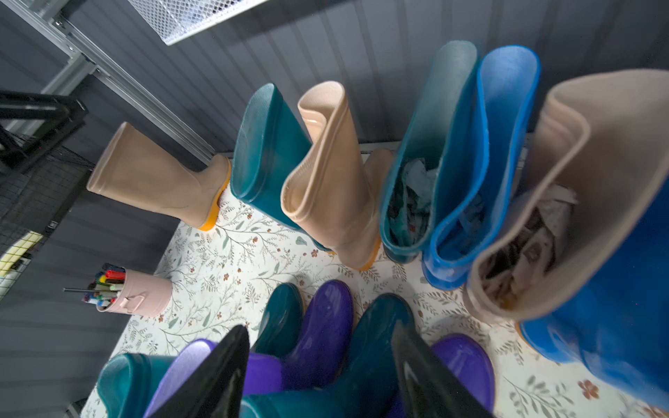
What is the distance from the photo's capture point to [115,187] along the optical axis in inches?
18.28

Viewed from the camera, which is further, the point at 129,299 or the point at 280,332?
the point at 129,299

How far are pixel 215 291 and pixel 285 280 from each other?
7.68 inches

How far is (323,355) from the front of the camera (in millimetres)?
334

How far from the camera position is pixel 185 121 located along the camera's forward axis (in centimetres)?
73.9

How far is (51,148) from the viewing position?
209mm

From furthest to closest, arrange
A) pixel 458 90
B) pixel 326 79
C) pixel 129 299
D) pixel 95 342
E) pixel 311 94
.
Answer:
pixel 95 342, pixel 129 299, pixel 326 79, pixel 311 94, pixel 458 90

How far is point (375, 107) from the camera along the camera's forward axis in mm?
482

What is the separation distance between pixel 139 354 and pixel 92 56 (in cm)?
69.5

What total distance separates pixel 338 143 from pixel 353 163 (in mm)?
39

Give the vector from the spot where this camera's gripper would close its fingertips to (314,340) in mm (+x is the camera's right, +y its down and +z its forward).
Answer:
(-14, 136, 251)

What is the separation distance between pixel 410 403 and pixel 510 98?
196 mm

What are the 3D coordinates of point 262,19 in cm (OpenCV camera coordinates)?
(-10.3, -29.1, 39.3)

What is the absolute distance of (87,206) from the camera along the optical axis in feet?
1.912

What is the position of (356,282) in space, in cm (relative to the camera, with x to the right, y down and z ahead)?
(5.9, 13.1, 42.4)

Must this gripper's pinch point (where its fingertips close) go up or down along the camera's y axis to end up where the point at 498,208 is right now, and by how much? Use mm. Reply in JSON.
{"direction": "up", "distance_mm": 49}

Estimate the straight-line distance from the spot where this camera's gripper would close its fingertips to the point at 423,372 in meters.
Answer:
0.038

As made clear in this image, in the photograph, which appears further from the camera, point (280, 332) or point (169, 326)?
point (169, 326)

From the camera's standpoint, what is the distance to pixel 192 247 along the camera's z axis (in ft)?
2.162

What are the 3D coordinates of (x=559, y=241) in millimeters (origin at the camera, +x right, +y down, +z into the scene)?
(188, 27, 186)

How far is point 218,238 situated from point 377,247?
43.2 centimetres

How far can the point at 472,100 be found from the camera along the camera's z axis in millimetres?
184

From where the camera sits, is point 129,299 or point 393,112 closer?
point 393,112

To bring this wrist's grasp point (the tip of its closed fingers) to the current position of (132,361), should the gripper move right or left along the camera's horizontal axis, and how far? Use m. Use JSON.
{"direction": "left", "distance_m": 0.167}

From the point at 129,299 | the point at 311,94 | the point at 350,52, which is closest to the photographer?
the point at 311,94

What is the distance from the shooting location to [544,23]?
0.294 metres

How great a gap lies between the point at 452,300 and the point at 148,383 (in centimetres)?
37.6
